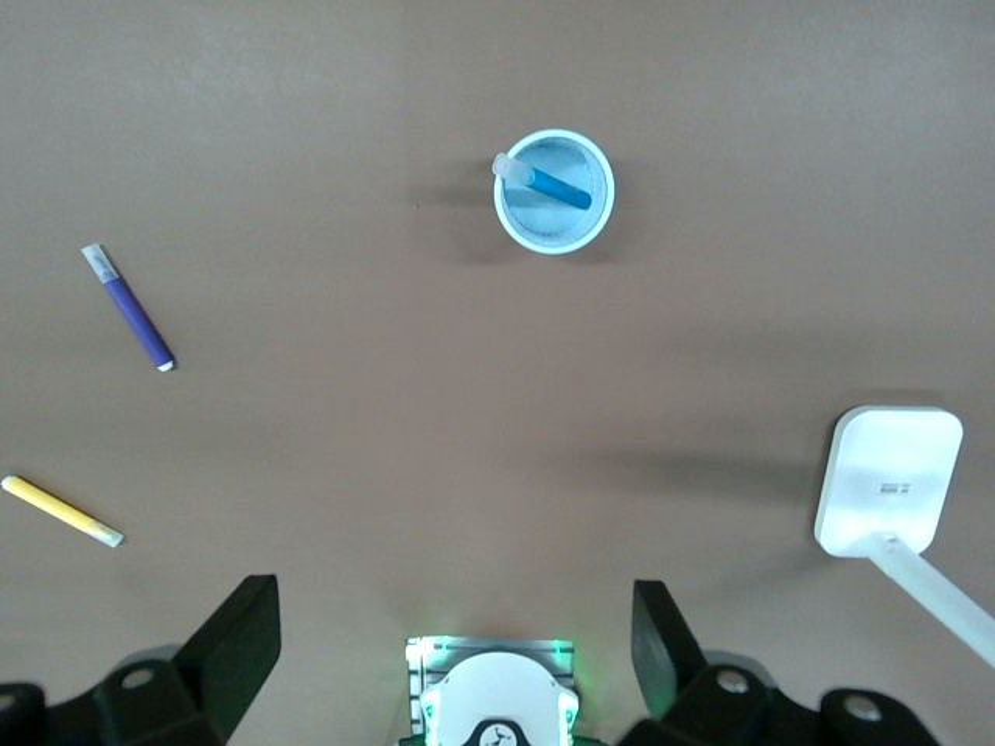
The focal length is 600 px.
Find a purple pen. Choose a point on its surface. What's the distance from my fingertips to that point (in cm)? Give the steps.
Where the fingertips would meet: pixel (461, 594), depth ~ 16.4 cm
Purple pen: pixel (118, 291), depth ~ 57.1 cm
Forward = object depth - fingertip depth = 57.1 - 16.4 = 40.7 cm
Right of the fingertips ~ -35.5 cm
Down from the fingertips ~ -14.0 cm
Straight-line distance = sqrt(forward**2 + right**2 + down**2) = sqrt(40.7**2 + (-35.5)**2 + (-14.0)**2) = 55.8 cm
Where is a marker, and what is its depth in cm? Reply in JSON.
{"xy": [16, 485], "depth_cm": 64.2}
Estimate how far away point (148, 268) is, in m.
0.57
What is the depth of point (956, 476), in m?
0.62
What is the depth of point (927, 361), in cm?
58.2
